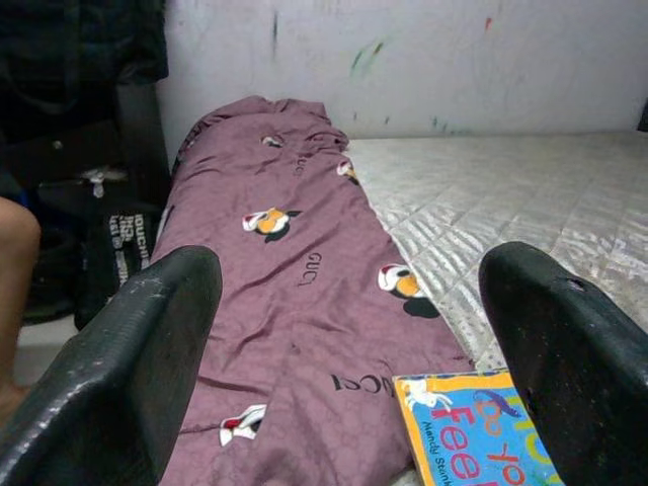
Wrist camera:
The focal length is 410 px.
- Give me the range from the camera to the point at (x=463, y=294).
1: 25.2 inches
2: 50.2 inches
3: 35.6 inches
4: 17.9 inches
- 1
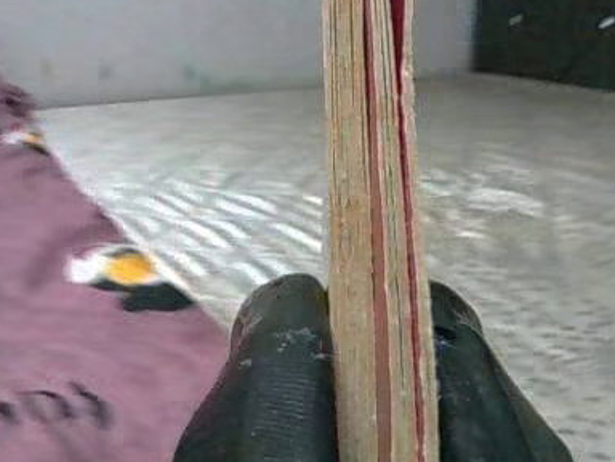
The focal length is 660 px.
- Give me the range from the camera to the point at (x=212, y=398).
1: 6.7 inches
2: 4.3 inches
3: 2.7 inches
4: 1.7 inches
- 3
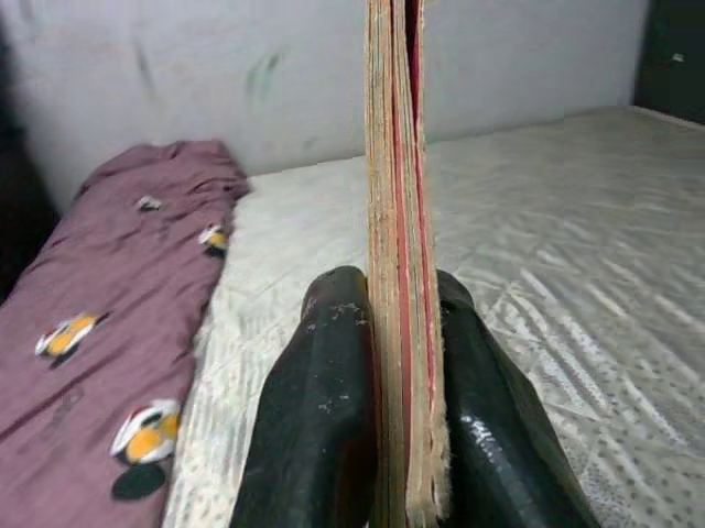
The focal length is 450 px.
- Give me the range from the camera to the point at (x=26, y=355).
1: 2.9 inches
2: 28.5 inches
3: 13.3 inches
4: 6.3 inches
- 2
